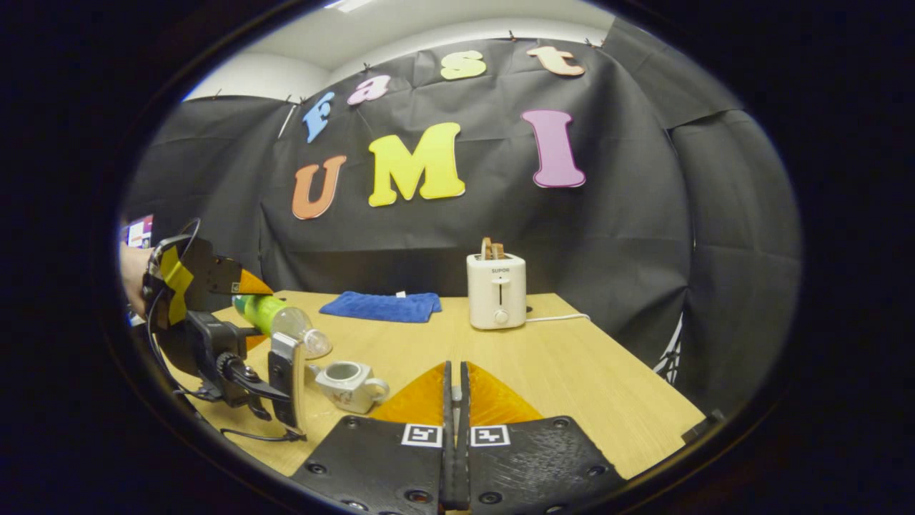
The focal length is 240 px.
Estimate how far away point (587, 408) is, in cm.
19.9
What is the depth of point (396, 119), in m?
0.698
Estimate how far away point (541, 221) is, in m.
0.634
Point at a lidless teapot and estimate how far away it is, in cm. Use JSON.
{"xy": [350, 385], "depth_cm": 20.4}
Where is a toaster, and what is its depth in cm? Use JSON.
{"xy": [497, 290], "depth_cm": 46.8}
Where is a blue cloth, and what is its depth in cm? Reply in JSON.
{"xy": [381, 306], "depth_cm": 65.4}
